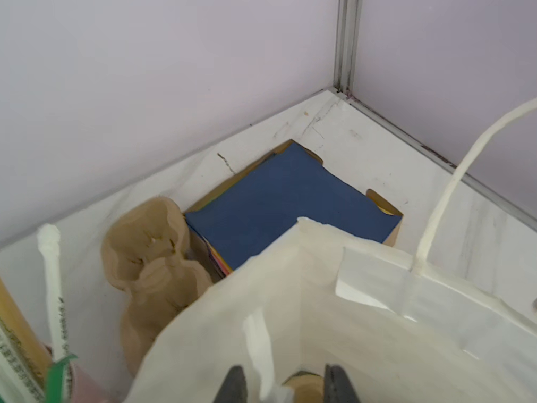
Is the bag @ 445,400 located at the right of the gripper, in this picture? yes
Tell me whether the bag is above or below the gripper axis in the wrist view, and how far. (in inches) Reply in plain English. A correction of 5.0 in down.
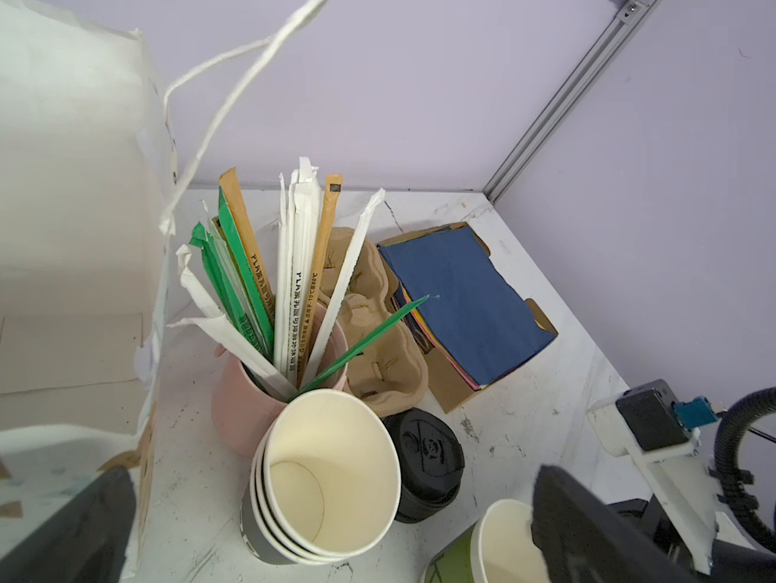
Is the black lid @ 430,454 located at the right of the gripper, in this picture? yes
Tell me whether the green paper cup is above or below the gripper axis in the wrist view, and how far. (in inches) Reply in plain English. A correction of 8.2 in down.
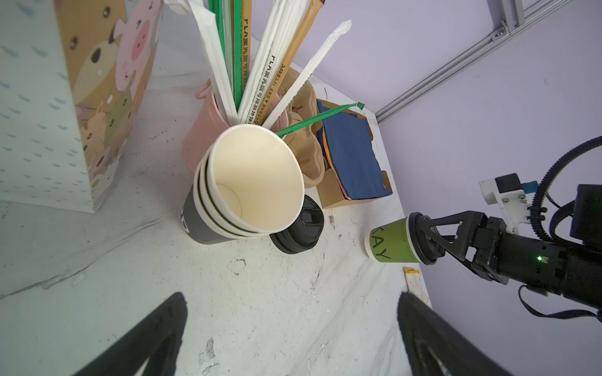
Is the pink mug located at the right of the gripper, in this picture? no
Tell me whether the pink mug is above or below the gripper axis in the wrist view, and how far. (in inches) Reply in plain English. A correction of 1.7 in up.
